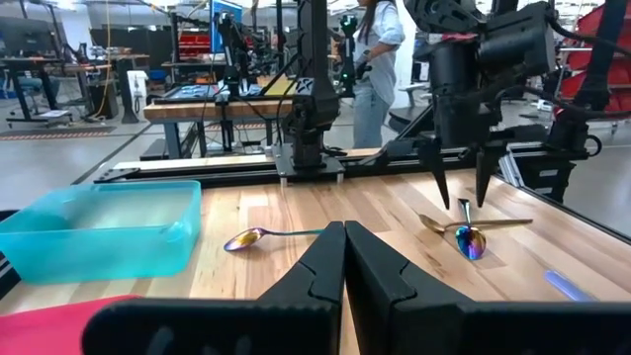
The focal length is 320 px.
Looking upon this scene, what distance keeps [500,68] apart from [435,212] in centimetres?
22.3

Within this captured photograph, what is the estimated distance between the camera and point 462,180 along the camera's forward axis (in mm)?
612

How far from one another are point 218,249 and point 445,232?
302 mm

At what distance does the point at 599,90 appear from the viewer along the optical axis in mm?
644

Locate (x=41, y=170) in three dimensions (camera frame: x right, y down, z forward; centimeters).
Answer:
(-254.3, -6.3, 295.3)

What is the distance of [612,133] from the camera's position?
153.63 inches

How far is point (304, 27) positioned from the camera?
1.775ft

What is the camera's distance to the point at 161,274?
1.160ft

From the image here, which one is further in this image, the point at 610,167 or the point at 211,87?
the point at 610,167

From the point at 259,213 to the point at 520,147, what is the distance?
61.9 centimetres

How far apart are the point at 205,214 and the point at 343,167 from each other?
0.264 meters

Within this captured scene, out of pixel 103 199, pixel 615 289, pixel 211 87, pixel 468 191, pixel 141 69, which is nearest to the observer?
pixel 615 289

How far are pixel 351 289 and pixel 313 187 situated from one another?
0.496 meters

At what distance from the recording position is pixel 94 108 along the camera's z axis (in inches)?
184.15

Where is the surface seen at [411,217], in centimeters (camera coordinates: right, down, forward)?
(14.4, 5.9, 47.8)

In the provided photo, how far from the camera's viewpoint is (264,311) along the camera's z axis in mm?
34

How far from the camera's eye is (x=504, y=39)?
1.119ft

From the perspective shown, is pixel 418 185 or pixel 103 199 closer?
pixel 103 199

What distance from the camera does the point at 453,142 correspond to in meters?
0.375

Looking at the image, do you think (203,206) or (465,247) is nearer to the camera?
(465,247)

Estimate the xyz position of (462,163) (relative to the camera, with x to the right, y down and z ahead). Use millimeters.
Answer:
(307, -29, 665)

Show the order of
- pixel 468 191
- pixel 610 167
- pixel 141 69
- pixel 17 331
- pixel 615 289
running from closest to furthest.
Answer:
1. pixel 17 331
2. pixel 615 289
3. pixel 468 191
4. pixel 610 167
5. pixel 141 69

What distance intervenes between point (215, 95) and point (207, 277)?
57.29 inches
